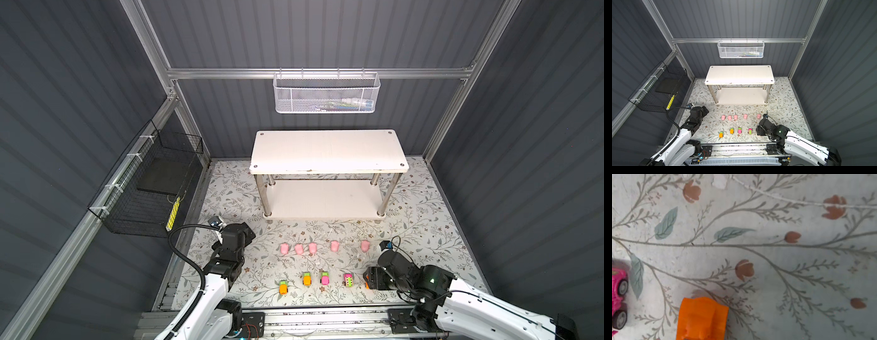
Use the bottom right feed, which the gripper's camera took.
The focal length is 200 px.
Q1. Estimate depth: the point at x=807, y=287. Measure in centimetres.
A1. It's about 12.6 cm away.

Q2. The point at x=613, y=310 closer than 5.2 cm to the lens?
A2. no

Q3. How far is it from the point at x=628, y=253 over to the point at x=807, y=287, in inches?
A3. Looks like 4.6 in.

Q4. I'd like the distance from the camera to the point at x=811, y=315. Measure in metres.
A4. Estimated at 0.127 m.

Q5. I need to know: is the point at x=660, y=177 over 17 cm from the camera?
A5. no

